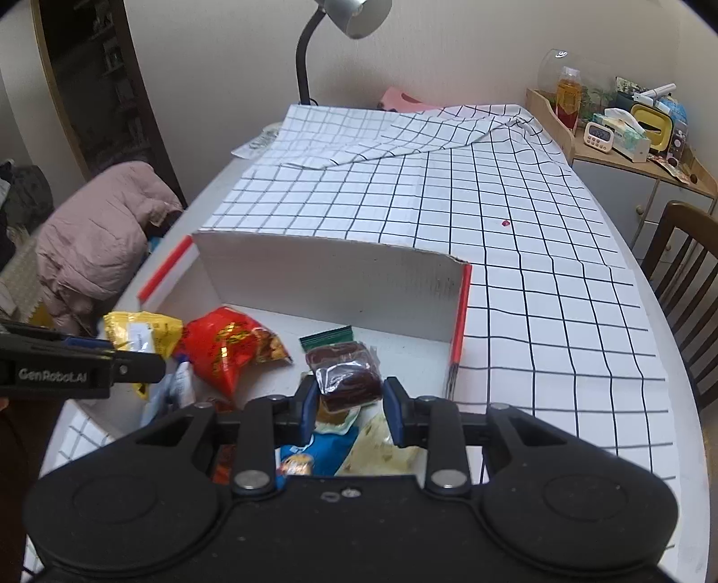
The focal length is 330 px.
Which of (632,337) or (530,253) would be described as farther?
(530,253)

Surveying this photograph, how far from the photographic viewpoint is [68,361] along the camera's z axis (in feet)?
0.316

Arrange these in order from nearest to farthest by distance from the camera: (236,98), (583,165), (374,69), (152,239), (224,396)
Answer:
(224,396) → (583,165) → (374,69) → (236,98) → (152,239)

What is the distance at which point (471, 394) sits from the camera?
0.289 m

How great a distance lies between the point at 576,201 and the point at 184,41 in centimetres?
118.7

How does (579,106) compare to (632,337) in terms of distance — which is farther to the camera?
(579,106)

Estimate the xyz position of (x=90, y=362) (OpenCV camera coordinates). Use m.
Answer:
(-0.110, 0.024, 0.108)

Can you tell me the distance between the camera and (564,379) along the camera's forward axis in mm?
282

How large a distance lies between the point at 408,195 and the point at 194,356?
411mm

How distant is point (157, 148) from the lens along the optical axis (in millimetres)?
2224

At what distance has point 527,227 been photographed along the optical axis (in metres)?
0.445

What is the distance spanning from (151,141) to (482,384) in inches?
119.62

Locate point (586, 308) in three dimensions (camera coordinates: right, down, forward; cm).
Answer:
(28.6, 0.4, 33.5)

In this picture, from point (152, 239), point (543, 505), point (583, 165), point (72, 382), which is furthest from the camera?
point (152, 239)

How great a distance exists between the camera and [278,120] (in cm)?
94.2

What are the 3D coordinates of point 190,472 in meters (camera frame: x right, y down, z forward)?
(-0.032, 0.033, 0.054)

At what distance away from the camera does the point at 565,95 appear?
57.7cm

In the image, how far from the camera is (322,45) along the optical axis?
756 millimetres

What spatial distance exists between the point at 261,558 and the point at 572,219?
58.8 centimetres

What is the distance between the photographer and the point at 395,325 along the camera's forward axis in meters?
0.334

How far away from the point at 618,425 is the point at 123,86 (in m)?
3.592

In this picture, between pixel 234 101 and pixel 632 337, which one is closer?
pixel 632 337

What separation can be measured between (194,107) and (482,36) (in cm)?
94.7
